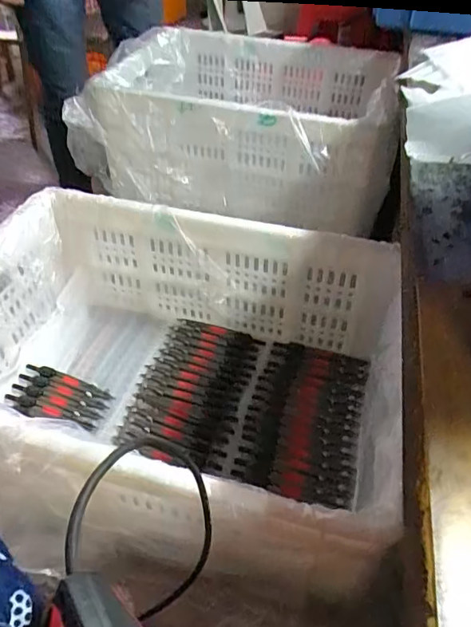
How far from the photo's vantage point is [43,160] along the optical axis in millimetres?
1844

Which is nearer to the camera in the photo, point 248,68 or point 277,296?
point 277,296

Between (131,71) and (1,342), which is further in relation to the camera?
(131,71)

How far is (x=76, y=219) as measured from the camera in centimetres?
64.9

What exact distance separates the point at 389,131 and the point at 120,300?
451 millimetres

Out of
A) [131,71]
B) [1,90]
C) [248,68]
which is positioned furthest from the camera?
[1,90]

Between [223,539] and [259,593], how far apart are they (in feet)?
0.208

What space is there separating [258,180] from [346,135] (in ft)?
0.564

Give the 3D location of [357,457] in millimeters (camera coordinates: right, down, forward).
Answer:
(133, 158, 549)

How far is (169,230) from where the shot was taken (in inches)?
24.29

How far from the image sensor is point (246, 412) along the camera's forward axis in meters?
0.615

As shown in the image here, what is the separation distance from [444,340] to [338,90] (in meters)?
0.873

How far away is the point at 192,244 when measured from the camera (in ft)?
2.037

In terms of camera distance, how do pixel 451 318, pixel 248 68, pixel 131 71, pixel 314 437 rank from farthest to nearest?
pixel 248 68 → pixel 131 71 → pixel 314 437 → pixel 451 318

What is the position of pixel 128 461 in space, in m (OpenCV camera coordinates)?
(-0.078, 0.107, 0.362)

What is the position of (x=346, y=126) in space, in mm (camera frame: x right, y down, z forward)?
(158, -266, 714)

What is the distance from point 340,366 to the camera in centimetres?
66.2

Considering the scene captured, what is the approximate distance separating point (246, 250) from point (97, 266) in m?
0.229

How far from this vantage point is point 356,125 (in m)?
0.706

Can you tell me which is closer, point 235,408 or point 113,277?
point 235,408

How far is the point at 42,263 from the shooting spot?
25.47 inches

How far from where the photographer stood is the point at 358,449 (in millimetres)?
552

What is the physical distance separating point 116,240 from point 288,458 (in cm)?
35.0
